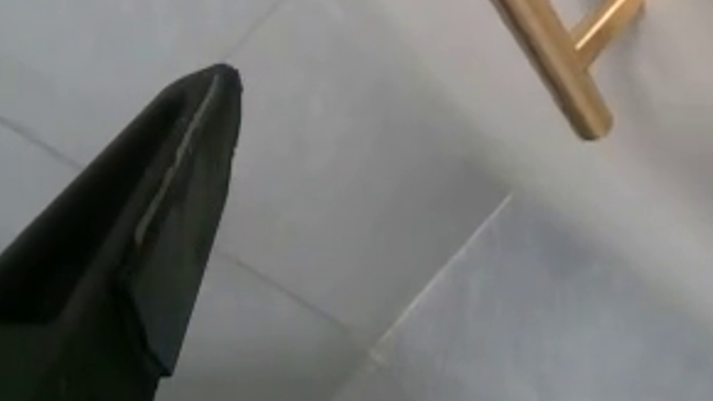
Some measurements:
**Need to know the nearer one: point (291, 247) or point (441, 281).**
Point (291, 247).

**By what amount is point (598, 279) deeper than point (193, 6)?**
19.4cm.

**What's the depth to point (534, 375)?**
78.3cm.

**If I drew a straight line from point (534, 269) to point (598, 279), how long would it be?**
7.1cm.

